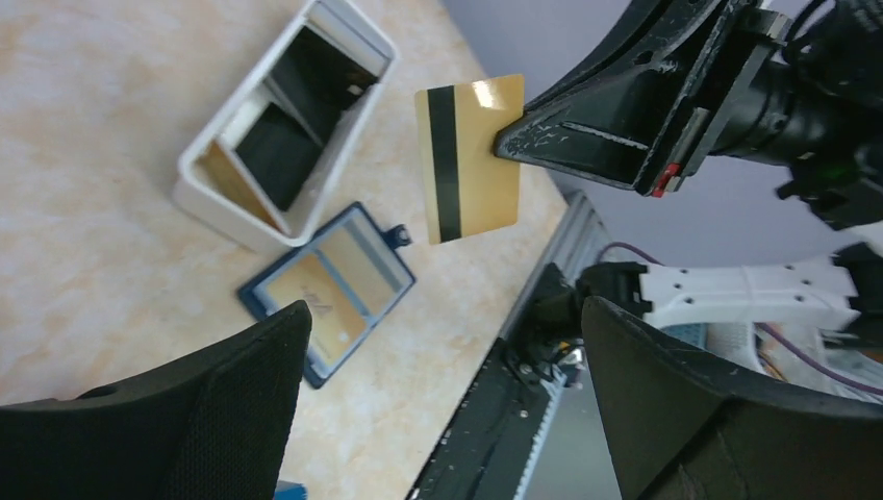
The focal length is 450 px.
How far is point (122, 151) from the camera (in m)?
0.32
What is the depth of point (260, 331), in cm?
11.1
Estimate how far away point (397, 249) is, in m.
0.48
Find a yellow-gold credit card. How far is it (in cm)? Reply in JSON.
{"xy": [464, 111], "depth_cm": 20.9}
